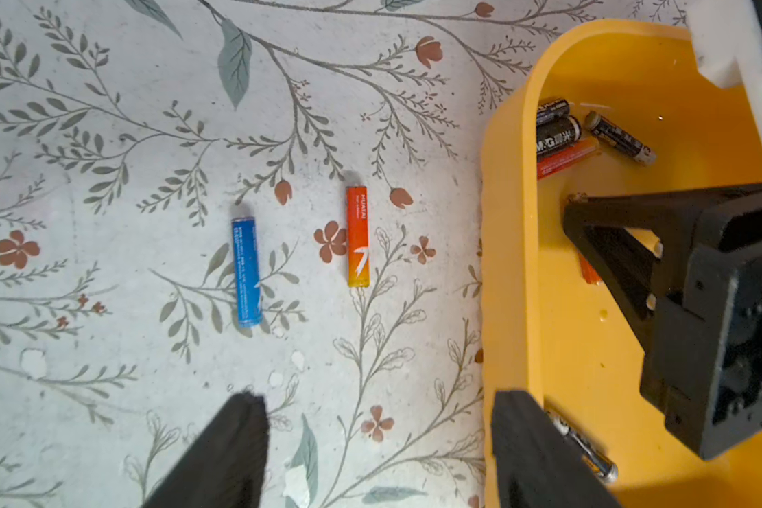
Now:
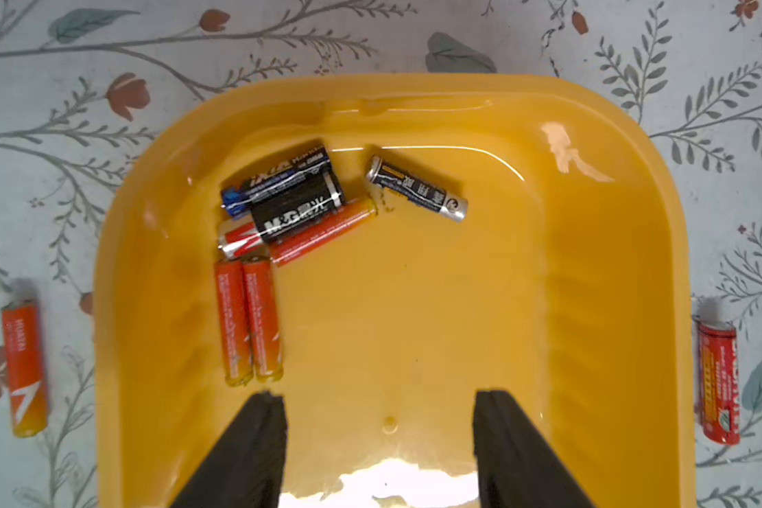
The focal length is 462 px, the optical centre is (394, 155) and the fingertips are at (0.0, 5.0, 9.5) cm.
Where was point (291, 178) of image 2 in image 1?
[547, 117]
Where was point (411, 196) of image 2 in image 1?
[618, 142]
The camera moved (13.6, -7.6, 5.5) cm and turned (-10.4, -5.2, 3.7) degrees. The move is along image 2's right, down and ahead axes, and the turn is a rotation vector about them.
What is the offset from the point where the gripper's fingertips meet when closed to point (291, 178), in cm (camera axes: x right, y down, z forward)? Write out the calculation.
In image 1: (547, 117)
Lens distortion: small
Corrected for the turn = (547, 117) rotated by (10.4, 5.2, -3.7) degrees = (596, 15)
Shift in x = 596 − 291 = 305 px
Pixels from centre = 596 − 394 = 202 px
Depth = (focal length × move right − pixels from centre × move ahead) / shift = (462 × 13.6 − 202 × 5.5) / 305 = (6283.2 − 1111) / 305 = 5172.2 / 305 = 17.0 cm
Right of the camera = (x − centre x) × depth / focal length = (291 − 394) × 17.0 / 462 = -3.8 cm
Down from the camera = (y − centre y) × depth / focal length = (178 − 155) × 17.0 / 462 = 0.8 cm
Offset = (right, down, depth) − fingertips = (-3.8, 0.8, 17.0) − (0.0, 5.0, 9.5) = (-3.8, -4.2, 7.5) cm
Is that point where the fingertips would close? no
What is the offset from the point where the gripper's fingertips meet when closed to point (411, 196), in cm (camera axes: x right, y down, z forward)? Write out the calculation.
In image 1: (618, 142)
Lens distortion: small
Corrected for the turn = (618, 142) rotated by (10.4, 5.2, -3.7) degrees = (675, 37)
Shift in x = 675 − 411 = 264 px
Pixels from centre = 675 − 394 = 281 px
Depth = (focal length × move right − pixels from centre × move ahead) / shift = (462 × 13.6 − 281 × 5.5) / 264 = (6283.2 − 1545.5) / 264 = 4737.7 / 264 = 17.9 cm
Right of the camera = (x − centre x) × depth / focal length = (411 − 394) × 17.9 / 462 = 0.7 cm
Down from the camera = (y − centre y) × depth / focal length = (196 − 155) × 17.9 / 462 = 1.6 cm
Offset = (right, down, depth) − fingertips = (0.7, 1.6, 17.9) − (0.0, 5.0, 9.5) = (0.7, -3.4, 8.4) cm
Is that point where the fingertips would close? no
